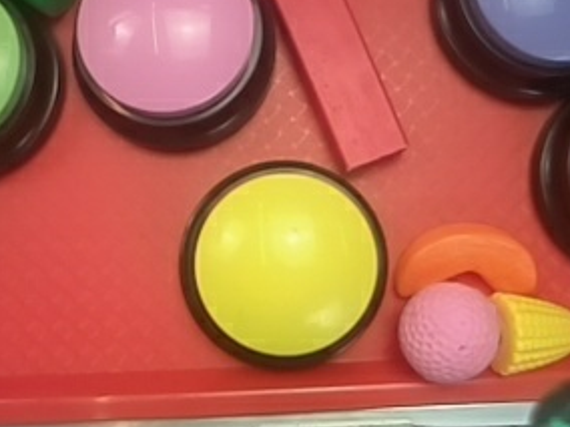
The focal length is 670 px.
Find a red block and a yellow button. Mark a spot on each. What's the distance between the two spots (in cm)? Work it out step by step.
Red block: pixel (340, 63), depth ≈ 27.5 cm
Yellow button: pixel (283, 257), depth ≈ 25.1 cm
Difference in the image plane ≈ 8.4 cm
Depth difference = 27.5 - 25.1 = 2.4 cm
Total distance = √(difference in the image plane² + depth difference²) = √(8.4² + 2.4²) = 8.7 cm
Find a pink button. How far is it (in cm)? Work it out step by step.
Pixel: (171, 35)
Edges: (75, 35), (261, 35)
Size in pixels = 261 - 75 = 186 px
Physical size ≈ 7.3 cm
Distance from the camera = focal length · physical size / size in pixels = 670 · 7.3 / 186 = 26.3 cm
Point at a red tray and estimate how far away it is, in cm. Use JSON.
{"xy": [73, 341], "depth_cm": 28.4}
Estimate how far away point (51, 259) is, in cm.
28.6
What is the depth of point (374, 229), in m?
0.262
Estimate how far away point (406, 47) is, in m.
0.291
